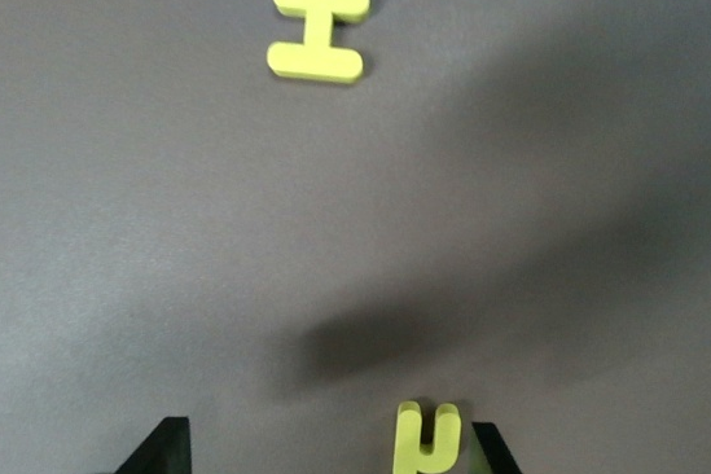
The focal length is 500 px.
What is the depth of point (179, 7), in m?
0.172
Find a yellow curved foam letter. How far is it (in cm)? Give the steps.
Pixel: (416, 459)
Edge pixels: (395, 446), (457, 451)
Size in pixels = sqrt((457 - 395)^2 + (451 - 446)^2) = 62 px
Physical size ≈ 2.3 cm
Depth = focal length * physical size / size in pixels = 500 * 2.3 / 62 = 18.5 cm
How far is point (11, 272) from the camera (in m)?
0.188
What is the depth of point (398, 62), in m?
0.172
